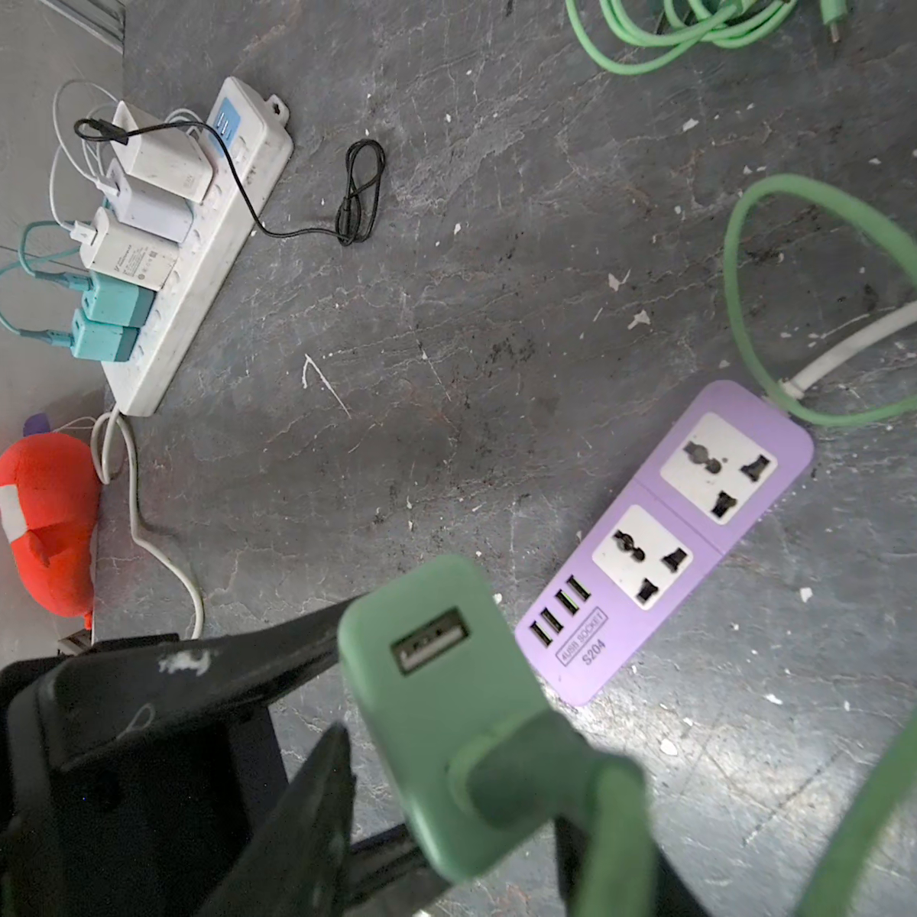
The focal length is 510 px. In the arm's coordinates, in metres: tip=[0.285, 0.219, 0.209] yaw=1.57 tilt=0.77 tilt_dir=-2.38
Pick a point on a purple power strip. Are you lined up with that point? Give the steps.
Purple power strip: at (731, 456)
Going straight down, the gripper lands at: (654, 596)
Error right in the picture: about 0.033 m
Error up in the picture: about 0.058 m
Picture right, in the arm's axes = (cos(yaw), sin(yaw)) = (cos(1.57), sin(1.57)) = (0.001, 1.000)
Picture up, in the arm's axes = (-sin(yaw), cos(yaw)) = (-1.000, 0.001)
Move = error right * picture right + error up * picture up = 0.033 * (0.001, 1.000) + 0.058 * (-1.000, 0.001) = (-0.058, 0.033) m
Target = tip + move = (0.285, 0.219) + (-0.058, 0.033) = (0.227, 0.252) m
Length of the move = sqrt((-0.058)^2 + 0.033^2) = 0.067 m
Lined up (within 0.02 m)? 0.067 >= 0.02, so no
